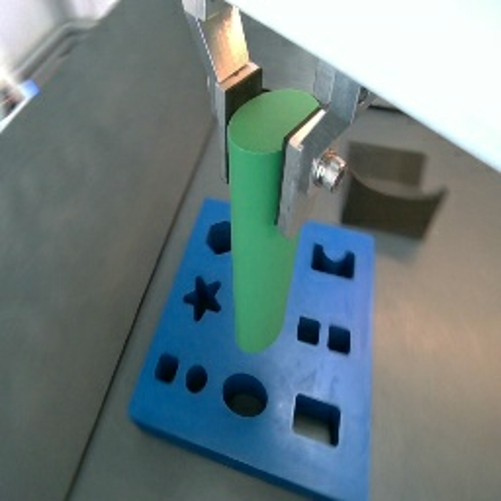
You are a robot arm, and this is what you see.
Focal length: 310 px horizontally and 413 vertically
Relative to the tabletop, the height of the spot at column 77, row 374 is 3.5 centimeters.
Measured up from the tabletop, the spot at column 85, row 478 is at 0.0 centimeters.
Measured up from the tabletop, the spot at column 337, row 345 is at 1.9 centimeters.
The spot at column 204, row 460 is 0.0 centimeters above the tabletop.
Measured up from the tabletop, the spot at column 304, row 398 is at 4.4 centimeters.
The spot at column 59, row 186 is 11.4 centimeters above the tabletop.
